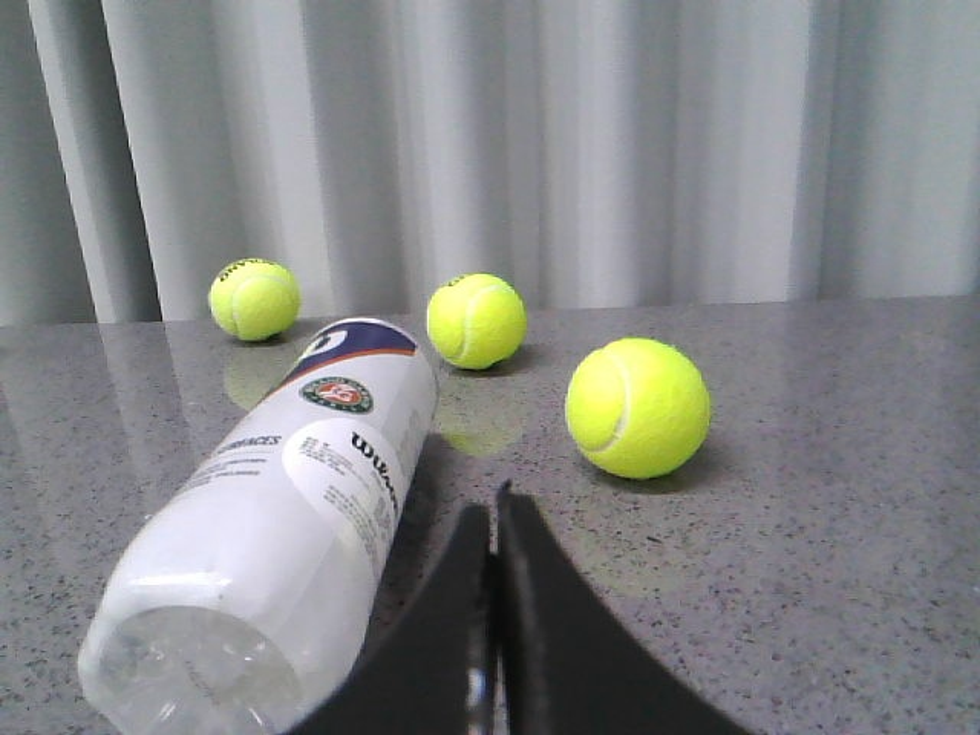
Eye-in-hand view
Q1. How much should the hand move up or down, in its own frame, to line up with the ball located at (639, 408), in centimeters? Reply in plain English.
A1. The TCP, moving up or down in gripper coordinates to center on the ball located at (639, 408), needs to go 6.8 centimeters down.

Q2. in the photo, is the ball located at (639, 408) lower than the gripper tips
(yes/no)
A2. No.

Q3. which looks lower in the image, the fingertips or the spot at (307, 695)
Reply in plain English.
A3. The spot at (307, 695) is lower in the image.

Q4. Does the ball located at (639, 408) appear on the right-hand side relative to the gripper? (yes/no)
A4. Yes.

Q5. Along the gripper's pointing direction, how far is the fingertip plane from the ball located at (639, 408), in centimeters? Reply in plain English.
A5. Only counting the approach direction, the ball located at (639, 408) is forward of the fingertip plane by 20.1 centimeters.

